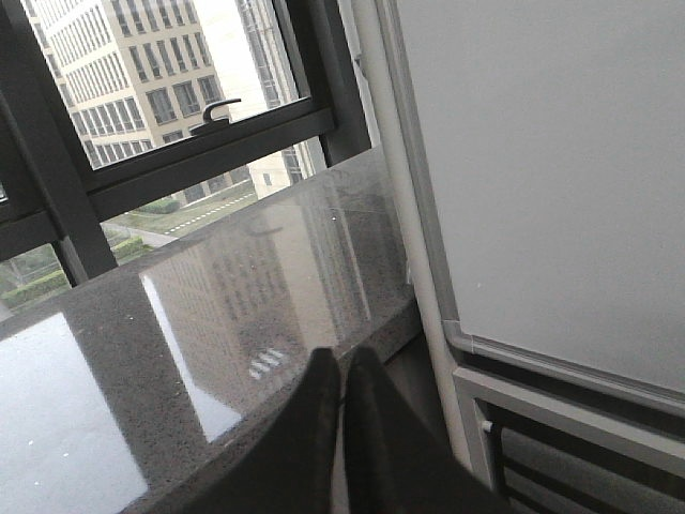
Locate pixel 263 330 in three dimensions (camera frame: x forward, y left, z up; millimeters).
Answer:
(541, 81, -97)

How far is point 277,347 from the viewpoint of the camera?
0.503 m

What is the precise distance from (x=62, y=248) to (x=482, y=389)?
860mm

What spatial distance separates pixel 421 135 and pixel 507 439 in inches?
11.06

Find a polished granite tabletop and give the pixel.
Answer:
(214, 320)

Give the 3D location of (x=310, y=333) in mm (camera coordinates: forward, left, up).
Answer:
(512, 31, -95)

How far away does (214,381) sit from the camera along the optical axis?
1.565 feet

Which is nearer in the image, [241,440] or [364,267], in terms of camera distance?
[241,440]

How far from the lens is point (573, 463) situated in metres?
0.422

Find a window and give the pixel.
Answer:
(161, 95)

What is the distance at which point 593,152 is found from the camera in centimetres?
32.3

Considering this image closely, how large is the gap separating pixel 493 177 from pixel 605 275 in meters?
0.099

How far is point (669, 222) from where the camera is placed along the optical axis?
12.09 inches

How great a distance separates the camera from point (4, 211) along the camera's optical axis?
925 mm

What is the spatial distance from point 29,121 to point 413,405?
79.7 centimetres

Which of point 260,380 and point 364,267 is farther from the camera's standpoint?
point 364,267

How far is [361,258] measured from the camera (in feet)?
2.107

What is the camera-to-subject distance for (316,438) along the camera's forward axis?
77 mm
